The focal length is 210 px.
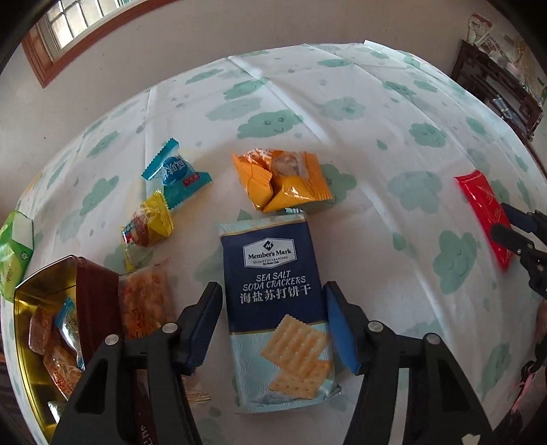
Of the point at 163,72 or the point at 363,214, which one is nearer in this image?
the point at 363,214

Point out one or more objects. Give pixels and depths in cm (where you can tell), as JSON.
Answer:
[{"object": "green pack", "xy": [14, 253]}, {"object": "blue sweet", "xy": [174, 178], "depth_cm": 14.9}, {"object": "dark cabinet", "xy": [496, 82]}, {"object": "gold-lined tin box", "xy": [47, 304]}, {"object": "orange-patterned pack", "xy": [145, 301], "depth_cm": 10.9}, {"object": "red packet", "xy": [485, 212]}]

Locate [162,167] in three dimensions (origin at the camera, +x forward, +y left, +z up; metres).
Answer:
(0.148, 0.089, 0.053)

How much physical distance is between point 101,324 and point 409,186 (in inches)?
10.09

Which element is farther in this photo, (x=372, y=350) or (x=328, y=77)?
(x=328, y=77)

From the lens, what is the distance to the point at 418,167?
0.528 ft

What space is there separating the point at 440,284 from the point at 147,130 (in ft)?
1.153

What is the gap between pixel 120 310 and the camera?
4.33 inches

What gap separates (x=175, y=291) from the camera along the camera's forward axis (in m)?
0.131

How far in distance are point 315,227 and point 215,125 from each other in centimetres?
15.7

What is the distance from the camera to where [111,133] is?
0.777 ft

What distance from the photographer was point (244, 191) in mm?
161

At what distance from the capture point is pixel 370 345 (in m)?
0.066

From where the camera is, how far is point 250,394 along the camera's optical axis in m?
0.089

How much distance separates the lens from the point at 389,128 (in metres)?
0.185

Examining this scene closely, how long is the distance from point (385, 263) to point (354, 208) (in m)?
0.046

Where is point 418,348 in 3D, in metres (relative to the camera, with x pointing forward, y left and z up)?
(0.060, -0.059, -0.047)

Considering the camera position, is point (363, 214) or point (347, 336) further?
point (363, 214)
